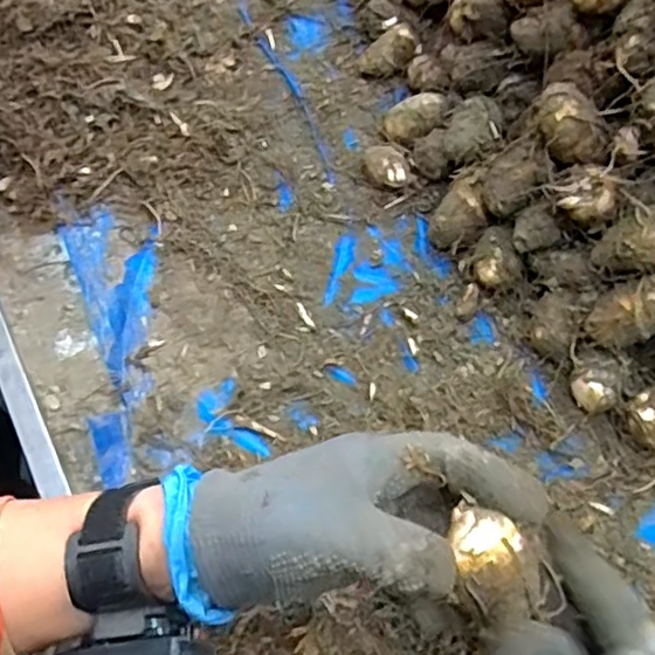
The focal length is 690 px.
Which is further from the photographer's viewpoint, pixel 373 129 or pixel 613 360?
pixel 373 129

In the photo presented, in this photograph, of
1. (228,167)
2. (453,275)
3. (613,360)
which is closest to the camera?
(613,360)

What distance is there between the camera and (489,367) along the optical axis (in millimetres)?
523

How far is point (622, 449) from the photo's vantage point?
48.4 cm

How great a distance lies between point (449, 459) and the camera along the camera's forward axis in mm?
294

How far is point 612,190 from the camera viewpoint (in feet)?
1.567

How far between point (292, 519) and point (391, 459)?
0.050 m

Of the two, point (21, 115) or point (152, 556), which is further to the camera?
point (21, 115)

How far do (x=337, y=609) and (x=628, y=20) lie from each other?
43.6 cm

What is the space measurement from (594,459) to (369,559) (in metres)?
0.283

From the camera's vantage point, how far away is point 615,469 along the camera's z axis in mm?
483

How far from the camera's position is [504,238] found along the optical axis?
21.15 inches

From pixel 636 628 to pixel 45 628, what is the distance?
9.79 inches

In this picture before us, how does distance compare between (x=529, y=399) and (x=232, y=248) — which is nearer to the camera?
(x=529, y=399)

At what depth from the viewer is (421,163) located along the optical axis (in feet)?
1.939

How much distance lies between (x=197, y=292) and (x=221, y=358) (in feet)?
0.213

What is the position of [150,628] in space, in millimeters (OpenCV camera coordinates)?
(-80, 135, 309)

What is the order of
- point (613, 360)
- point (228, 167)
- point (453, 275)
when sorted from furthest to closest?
1. point (228, 167)
2. point (453, 275)
3. point (613, 360)

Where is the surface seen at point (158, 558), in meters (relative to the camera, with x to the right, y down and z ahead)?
(-0.074, 0.102, 0.303)

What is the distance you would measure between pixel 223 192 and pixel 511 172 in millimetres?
249

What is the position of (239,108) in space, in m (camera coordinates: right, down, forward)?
(-0.084, -0.209, 0.655)

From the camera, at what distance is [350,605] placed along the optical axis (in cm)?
41.0

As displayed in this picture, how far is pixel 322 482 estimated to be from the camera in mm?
289
